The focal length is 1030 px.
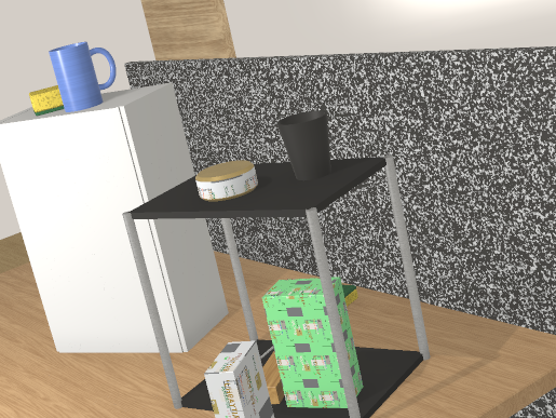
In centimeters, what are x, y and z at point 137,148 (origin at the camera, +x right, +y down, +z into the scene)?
(-22.8, -9.8, 166.1)

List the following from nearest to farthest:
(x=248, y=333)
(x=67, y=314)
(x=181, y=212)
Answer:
(x=181, y=212) → (x=248, y=333) → (x=67, y=314)

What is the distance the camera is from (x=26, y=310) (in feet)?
7.042

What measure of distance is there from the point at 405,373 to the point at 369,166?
0.308 m

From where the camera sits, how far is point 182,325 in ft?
5.729

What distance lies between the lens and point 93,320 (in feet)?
5.952

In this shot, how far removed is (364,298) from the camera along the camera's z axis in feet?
5.965

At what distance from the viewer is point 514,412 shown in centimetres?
139.3

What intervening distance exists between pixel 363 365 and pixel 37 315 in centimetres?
83.8

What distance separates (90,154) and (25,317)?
1.852ft

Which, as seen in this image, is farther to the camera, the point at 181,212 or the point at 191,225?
the point at 191,225

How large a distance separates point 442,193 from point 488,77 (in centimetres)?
25.9

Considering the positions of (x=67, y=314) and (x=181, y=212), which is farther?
(x=67, y=314)

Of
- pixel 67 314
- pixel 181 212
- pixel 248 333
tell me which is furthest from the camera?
pixel 67 314

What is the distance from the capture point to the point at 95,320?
1.812 meters

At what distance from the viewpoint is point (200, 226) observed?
5.969 ft

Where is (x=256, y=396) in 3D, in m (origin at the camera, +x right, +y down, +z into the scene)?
(-0.027, 0.236, 1.284)

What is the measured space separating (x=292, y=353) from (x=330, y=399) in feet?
0.272

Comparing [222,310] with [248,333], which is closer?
[248,333]

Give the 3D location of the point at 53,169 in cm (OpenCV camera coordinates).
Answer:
(-38.2, -6.8, 173.3)

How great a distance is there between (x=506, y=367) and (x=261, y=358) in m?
0.384

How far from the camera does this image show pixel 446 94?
1743mm

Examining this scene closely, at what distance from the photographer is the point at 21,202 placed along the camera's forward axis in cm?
178.9
